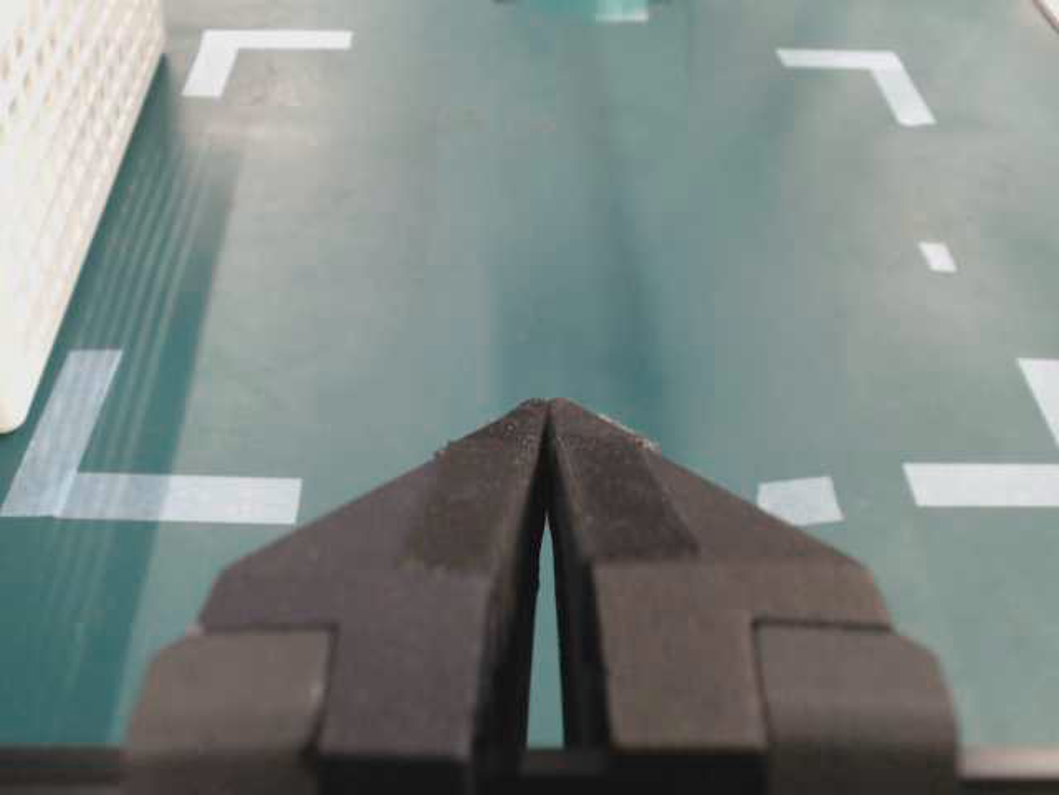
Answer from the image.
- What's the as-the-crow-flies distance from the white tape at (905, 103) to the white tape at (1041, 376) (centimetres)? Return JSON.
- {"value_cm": 20.6}
